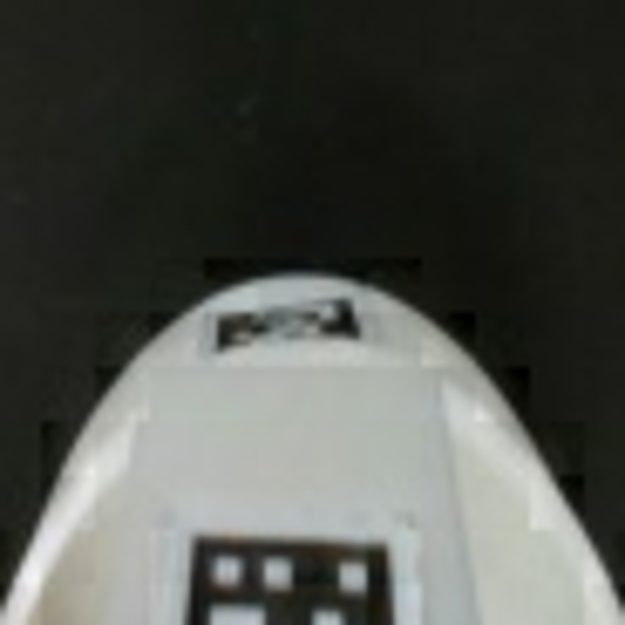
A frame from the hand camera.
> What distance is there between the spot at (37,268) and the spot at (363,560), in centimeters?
The distance is about 8.3 cm.
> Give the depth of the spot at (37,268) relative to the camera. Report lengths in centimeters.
It's 16.9 cm away.
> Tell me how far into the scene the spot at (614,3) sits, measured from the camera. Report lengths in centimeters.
Its depth is about 17.0 cm.
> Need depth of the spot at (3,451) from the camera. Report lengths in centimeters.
17.1 cm from the camera.
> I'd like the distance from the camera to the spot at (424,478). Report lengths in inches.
It's about 4.2 in away.
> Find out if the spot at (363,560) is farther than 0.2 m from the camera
Nope.
